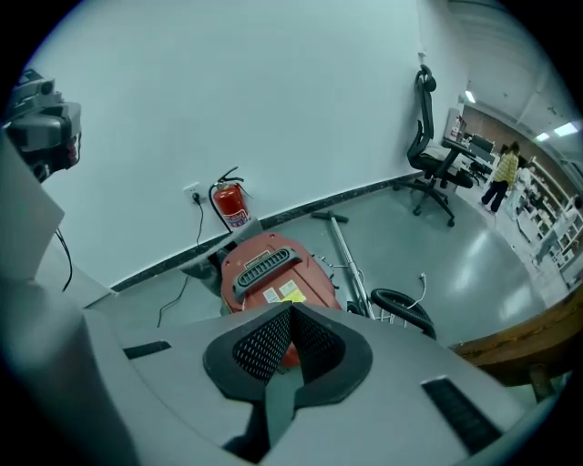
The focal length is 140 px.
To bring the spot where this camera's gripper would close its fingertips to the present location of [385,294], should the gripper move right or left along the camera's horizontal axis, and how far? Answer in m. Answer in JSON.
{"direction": "right", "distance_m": 0.416}

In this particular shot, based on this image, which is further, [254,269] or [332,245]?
[332,245]

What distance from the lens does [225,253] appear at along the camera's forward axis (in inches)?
12.43

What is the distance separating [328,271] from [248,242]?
21.2 centimetres

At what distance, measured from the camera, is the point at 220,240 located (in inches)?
32.40

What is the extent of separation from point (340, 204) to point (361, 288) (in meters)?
0.714

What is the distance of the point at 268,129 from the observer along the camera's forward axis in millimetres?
545

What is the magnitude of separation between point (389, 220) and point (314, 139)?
78.5cm

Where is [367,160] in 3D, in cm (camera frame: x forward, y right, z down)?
(90.1, 57.1, -56.3)

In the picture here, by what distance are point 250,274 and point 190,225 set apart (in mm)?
693

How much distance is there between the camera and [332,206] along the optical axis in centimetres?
106.9

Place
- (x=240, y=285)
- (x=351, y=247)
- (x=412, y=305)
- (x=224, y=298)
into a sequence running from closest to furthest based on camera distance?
(x=240, y=285), (x=224, y=298), (x=412, y=305), (x=351, y=247)

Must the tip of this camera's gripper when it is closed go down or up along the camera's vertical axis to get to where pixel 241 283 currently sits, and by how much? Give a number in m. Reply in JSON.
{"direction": "down", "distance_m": 0.029}

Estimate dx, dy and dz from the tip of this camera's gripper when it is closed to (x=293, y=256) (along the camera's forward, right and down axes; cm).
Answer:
(14.3, 0.9, -1.3)

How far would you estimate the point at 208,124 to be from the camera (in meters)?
0.426

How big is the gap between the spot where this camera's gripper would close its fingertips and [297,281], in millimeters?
154

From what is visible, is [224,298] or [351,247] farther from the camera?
[351,247]

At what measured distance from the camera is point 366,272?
68.1cm

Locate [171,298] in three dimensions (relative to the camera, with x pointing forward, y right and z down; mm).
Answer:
(639, -743, 392)

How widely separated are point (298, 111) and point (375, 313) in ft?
3.360

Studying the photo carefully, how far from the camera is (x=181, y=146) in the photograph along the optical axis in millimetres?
431

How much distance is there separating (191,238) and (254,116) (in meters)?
0.760

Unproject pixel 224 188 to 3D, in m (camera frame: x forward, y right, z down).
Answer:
(0.567, -0.306, -0.206)

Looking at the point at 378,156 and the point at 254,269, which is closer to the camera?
the point at 254,269

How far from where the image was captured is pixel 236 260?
28.5cm

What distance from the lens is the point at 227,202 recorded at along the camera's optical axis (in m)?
0.583

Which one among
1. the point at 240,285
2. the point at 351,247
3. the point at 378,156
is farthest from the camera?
the point at 378,156
